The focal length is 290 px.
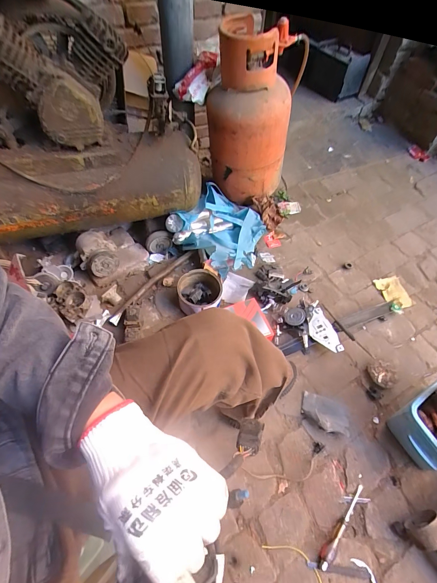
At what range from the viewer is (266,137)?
106.8cm

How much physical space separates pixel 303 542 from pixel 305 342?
0.509 meters

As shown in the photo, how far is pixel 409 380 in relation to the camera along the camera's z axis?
2.984ft

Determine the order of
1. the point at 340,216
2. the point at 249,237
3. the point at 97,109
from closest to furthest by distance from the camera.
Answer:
1. the point at 97,109
2. the point at 249,237
3. the point at 340,216

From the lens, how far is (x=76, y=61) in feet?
2.196

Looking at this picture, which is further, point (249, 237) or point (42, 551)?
point (249, 237)

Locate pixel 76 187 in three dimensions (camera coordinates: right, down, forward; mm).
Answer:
(-422, -308, 862)

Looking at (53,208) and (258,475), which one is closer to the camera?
(258,475)

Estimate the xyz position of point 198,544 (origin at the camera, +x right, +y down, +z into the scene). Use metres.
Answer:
(-0.016, 0.201, 0.230)

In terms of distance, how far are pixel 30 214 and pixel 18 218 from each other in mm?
33

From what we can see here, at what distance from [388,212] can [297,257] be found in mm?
571

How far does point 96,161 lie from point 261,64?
77.3 centimetres

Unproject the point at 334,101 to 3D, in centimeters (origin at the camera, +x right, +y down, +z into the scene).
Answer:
(75.2, -123.3, 188.0)

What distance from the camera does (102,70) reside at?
0.694 m

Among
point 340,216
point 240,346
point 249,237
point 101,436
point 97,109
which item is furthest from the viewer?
point 340,216

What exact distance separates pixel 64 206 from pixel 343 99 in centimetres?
189.5

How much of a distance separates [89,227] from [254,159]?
0.663m

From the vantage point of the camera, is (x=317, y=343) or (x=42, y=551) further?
(x=317, y=343)

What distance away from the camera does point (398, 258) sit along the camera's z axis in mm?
1215

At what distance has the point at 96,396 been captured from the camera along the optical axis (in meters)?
0.289

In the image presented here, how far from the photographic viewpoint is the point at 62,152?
0.799m

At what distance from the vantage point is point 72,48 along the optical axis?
2.320 feet

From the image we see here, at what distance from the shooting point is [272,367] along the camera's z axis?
2.250 ft
